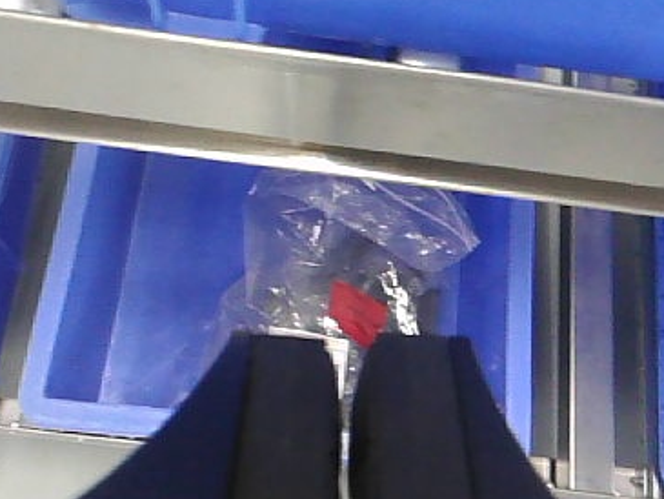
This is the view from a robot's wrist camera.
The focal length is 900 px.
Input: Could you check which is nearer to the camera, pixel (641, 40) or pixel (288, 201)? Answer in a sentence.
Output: In the comparison between pixel (641, 40) and pixel (288, 201), the closer to the camera is pixel (641, 40).
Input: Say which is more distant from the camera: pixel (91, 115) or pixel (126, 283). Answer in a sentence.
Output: Between pixel (91, 115) and pixel (126, 283), the more distant from the lens is pixel (126, 283).
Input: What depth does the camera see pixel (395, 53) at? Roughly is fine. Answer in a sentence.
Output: The range from the camera to pixel (395, 53) is 12 inches.
